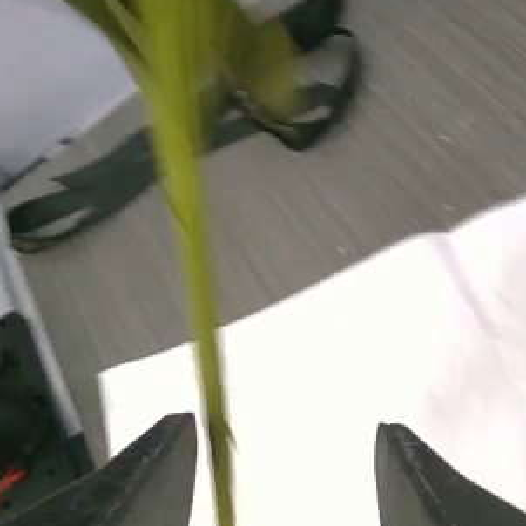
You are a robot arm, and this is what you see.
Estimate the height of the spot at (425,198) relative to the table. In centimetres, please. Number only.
0.0
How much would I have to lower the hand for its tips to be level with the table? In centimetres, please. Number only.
23.2
